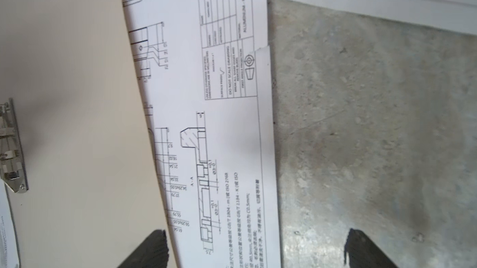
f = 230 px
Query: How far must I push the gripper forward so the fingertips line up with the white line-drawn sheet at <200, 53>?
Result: around 3.5 in
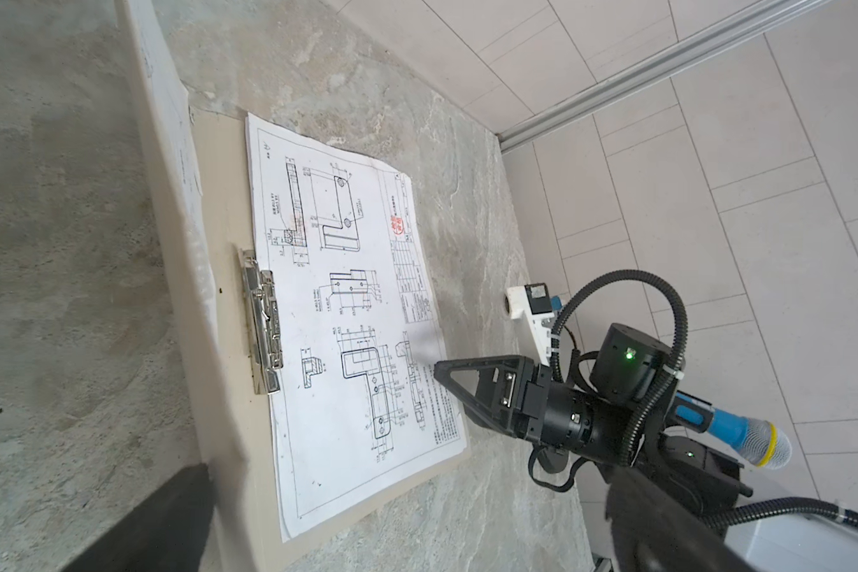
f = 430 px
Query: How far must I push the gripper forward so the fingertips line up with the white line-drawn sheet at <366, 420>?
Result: around 8.1 in
